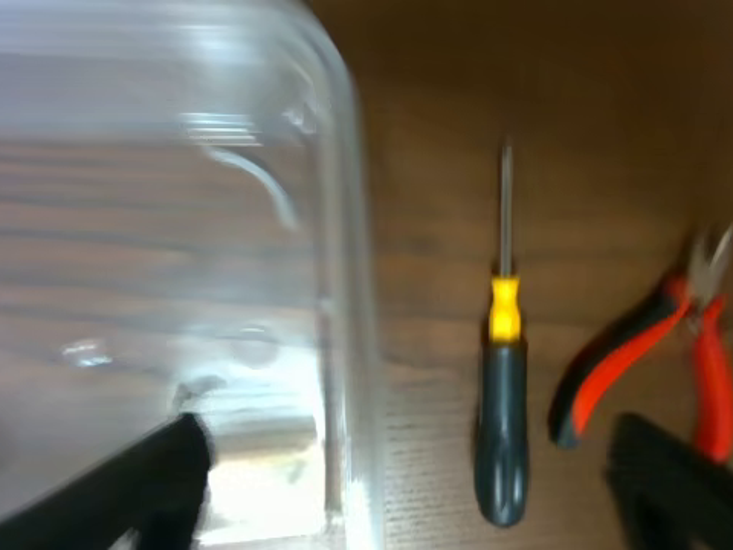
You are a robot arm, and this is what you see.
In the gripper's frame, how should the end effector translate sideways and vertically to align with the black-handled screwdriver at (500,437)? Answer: right by 0.036m / down by 0.066m
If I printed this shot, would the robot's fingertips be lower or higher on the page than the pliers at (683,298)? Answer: lower
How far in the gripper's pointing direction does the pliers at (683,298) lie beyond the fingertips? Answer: approximately 0.107m
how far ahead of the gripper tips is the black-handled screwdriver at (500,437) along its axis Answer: approximately 0.076m
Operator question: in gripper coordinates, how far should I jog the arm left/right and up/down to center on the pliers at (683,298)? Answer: right by 0.112m / down by 0.021m
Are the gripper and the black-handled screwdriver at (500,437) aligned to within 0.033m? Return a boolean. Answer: false
